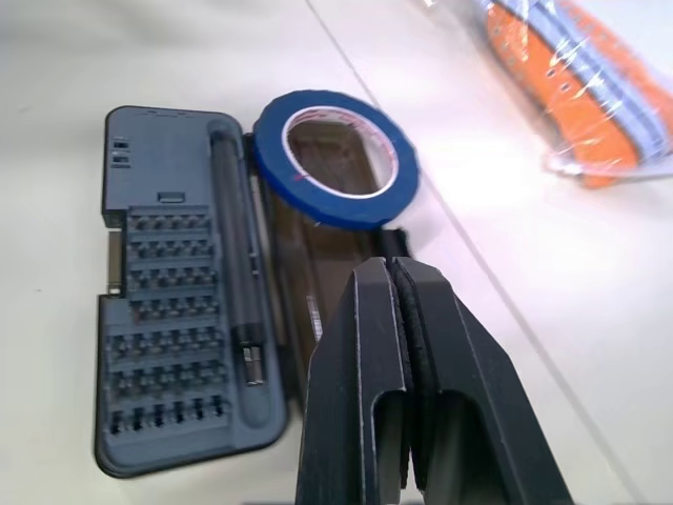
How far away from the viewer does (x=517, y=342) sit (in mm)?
272

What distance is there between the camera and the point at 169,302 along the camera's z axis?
0.199 meters

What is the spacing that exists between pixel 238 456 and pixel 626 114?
41.2 cm

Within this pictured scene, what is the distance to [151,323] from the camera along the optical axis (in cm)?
19.1

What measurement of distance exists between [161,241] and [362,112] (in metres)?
0.170

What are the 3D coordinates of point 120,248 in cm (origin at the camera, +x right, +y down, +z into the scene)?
(-10.9, -0.2, 21.2)

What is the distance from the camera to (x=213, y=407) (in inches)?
7.07

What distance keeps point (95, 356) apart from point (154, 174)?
104 mm

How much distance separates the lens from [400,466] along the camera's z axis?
0.062m

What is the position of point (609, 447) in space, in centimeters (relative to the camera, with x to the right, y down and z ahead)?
(17.0, 12.0, 25.1)

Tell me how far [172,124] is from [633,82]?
1.305ft

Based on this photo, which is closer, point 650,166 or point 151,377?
point 151,377

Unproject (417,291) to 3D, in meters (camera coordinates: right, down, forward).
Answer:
(0.015, 0.007, 0.074)

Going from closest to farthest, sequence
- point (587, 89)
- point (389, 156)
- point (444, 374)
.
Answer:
1. point (444, 374)
2. point (389, 156)
3. point (587, 89)

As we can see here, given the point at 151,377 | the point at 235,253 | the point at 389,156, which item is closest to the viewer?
the point at 151,377

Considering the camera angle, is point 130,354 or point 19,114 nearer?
point 130,354

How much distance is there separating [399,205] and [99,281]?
178 mm

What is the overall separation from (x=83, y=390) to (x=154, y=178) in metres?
0.116

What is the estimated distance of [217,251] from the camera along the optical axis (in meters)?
0.219

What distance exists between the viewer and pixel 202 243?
0.723 feet

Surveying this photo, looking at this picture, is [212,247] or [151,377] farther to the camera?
[212,247]

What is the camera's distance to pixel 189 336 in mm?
193

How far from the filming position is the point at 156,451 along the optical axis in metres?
0.165
